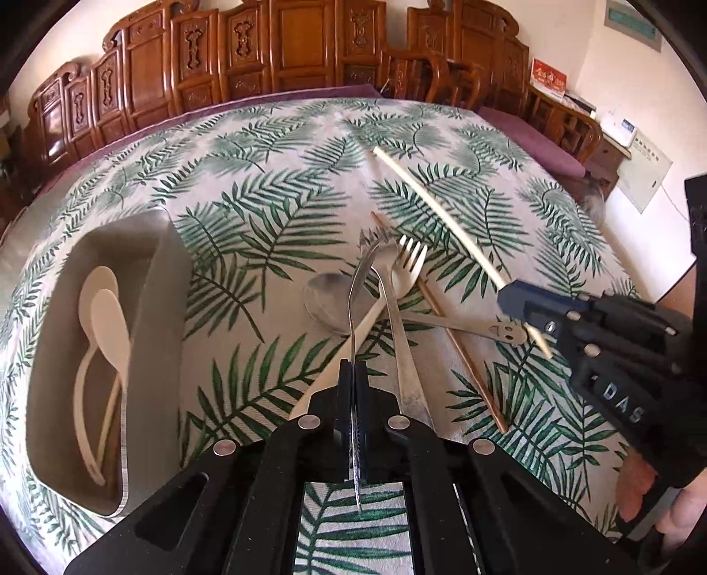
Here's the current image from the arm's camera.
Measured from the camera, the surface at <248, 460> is 6.7 centimetres away.
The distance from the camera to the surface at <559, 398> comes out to 15.1 centimetres.
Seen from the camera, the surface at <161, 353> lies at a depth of 12.9 centimetres.
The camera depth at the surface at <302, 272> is 19.7 centimetres.
